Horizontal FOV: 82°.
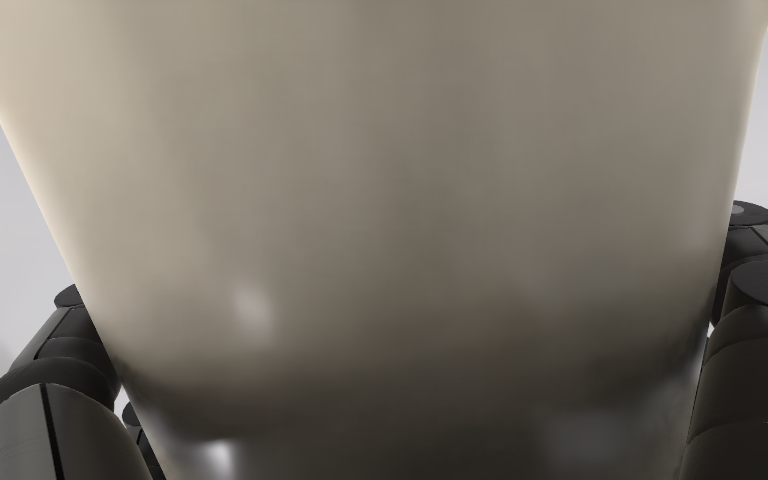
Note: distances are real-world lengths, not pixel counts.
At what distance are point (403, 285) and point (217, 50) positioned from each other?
29 millimetres

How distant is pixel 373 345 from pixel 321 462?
20 mm

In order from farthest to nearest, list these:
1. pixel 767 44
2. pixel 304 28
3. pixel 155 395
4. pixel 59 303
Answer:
1. pixel 767 44
2. pixel 59 303
3. pixel 155 395
4. pixel 304 28

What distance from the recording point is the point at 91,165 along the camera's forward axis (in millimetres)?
51

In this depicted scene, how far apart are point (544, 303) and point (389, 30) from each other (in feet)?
0.110

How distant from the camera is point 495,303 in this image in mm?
49

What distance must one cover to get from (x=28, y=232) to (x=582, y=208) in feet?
1.919

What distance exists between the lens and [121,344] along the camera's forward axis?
66mm

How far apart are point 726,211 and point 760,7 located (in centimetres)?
2.7

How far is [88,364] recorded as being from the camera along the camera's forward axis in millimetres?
79

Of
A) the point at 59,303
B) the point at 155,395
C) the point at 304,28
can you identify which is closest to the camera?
the point at 304,28

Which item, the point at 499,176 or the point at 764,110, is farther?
the point at 764,110

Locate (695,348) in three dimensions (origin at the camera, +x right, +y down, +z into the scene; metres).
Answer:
(0.050, 0.017, 0.070)

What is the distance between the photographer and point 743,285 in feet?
0.228

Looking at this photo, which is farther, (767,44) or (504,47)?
(767,44)

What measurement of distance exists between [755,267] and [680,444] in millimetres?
33

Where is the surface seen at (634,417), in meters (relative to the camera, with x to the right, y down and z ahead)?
(0.036, 0.025, 0.063)

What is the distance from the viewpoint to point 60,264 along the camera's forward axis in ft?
1.556

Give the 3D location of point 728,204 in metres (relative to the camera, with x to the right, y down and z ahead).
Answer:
(0.052, -0.005, 0.066)

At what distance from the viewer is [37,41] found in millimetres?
47

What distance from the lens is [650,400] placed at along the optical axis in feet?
0.209

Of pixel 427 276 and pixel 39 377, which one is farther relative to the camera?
pixel 39 377

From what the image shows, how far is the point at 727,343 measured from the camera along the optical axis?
62 millimetres
